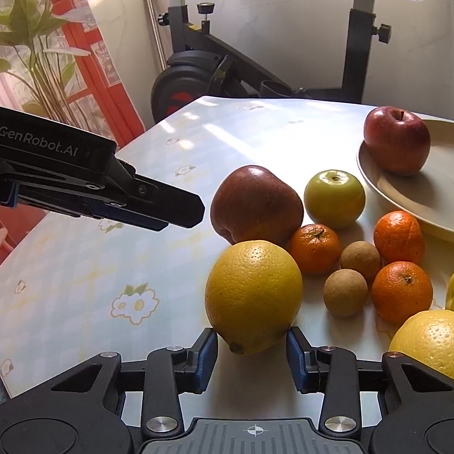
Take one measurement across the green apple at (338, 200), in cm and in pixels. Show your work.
Actual size ≈ 4.6 cm
Edges: (305, 187), (363, 210)
Apparent size = √((363 - 305)² + (210 - 187)²) = 62 px
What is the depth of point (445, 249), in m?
0.197
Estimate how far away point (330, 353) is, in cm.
9.6
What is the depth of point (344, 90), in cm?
69.9
